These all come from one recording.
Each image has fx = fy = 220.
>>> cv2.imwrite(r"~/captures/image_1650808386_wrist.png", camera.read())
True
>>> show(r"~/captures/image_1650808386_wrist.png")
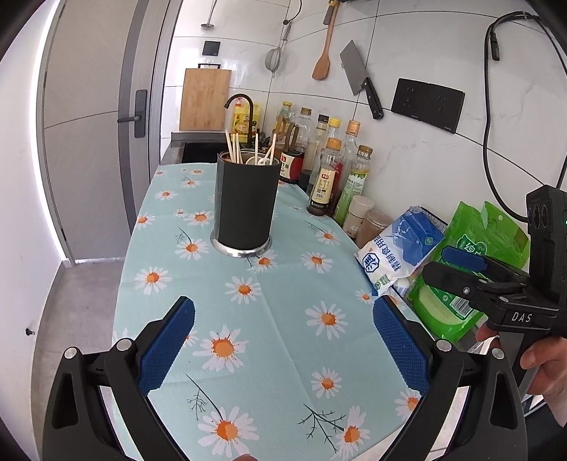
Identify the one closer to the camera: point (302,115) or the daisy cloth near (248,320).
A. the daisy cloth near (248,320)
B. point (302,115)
A.
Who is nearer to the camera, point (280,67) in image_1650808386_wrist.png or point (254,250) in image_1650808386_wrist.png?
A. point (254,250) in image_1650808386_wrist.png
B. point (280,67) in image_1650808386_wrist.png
A.
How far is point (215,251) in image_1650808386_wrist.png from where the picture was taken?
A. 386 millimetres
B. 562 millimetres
A.
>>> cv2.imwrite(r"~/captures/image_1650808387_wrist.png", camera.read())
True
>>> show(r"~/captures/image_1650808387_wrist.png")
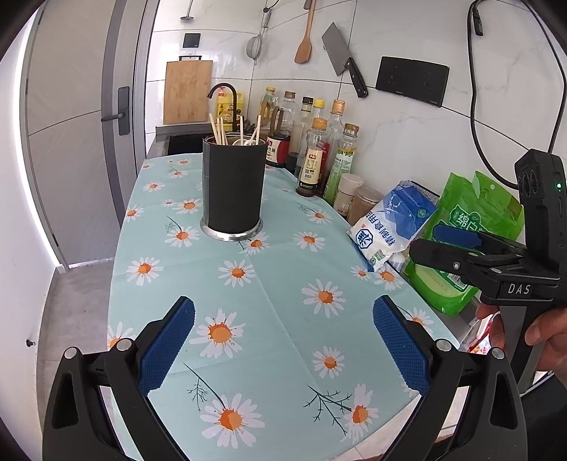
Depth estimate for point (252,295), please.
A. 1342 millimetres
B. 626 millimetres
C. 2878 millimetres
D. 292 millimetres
D.
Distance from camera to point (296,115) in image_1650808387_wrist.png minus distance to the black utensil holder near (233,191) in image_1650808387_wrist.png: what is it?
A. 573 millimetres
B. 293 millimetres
B.
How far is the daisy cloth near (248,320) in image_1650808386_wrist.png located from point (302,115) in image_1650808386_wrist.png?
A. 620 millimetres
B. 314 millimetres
A.
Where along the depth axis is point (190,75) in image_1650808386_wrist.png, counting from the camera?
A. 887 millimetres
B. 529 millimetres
A.
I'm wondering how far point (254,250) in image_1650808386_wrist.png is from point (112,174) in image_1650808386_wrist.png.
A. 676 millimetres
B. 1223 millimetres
B.
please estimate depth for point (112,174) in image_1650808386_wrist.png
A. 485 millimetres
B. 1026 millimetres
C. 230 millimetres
B.
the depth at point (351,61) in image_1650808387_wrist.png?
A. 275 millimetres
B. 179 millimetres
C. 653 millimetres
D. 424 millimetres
D.
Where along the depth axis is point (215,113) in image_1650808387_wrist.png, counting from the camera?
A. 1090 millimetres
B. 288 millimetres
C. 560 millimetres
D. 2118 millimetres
A.
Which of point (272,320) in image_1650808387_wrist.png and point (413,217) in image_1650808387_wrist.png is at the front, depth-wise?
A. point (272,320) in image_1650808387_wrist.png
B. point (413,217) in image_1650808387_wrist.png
A.
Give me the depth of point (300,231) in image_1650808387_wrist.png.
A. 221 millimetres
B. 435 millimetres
B.
